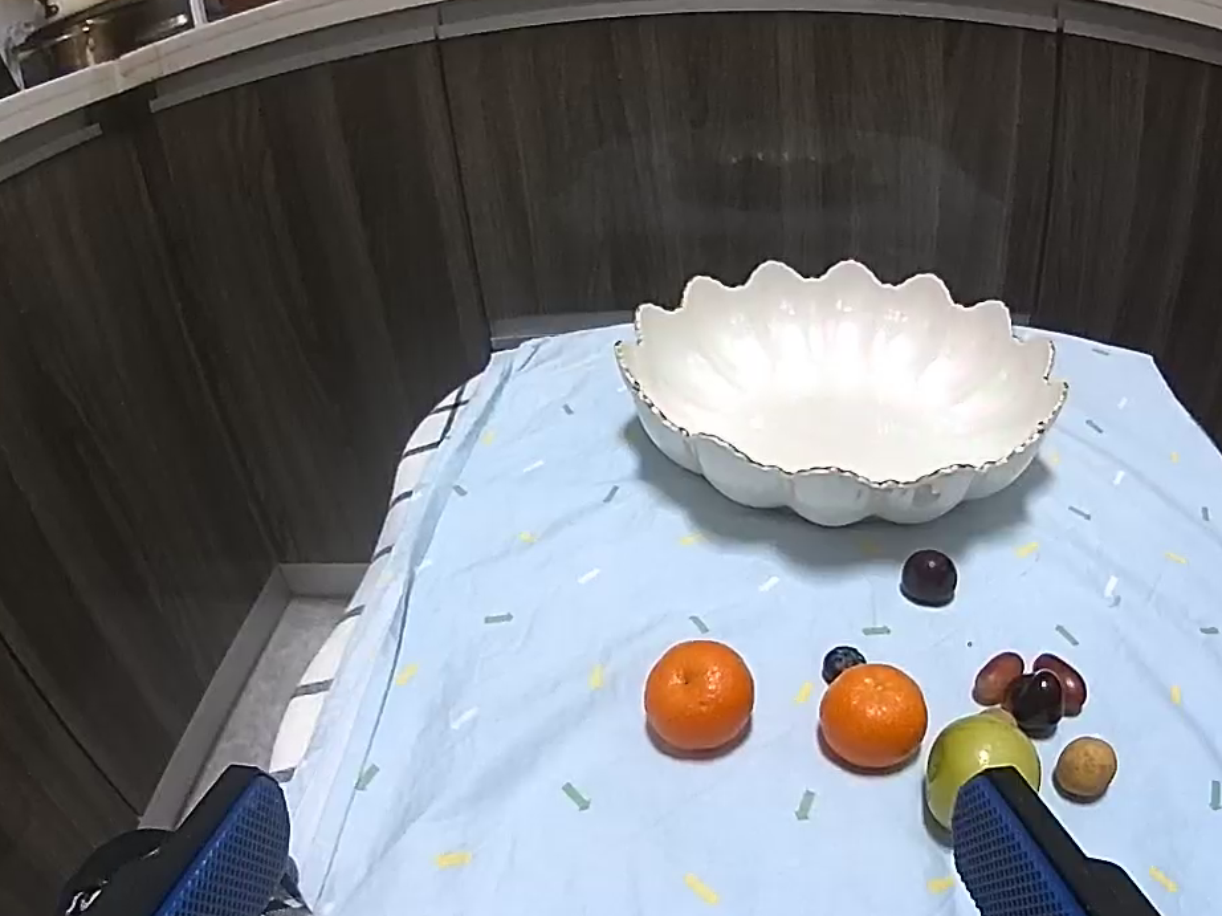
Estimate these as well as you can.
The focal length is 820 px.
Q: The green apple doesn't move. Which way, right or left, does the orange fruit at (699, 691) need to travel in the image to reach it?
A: right
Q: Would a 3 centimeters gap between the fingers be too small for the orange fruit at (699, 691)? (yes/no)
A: yes
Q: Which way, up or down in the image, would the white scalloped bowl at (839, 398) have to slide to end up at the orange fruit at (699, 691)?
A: down
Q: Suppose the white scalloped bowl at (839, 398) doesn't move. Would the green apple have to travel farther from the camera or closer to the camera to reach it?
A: farther
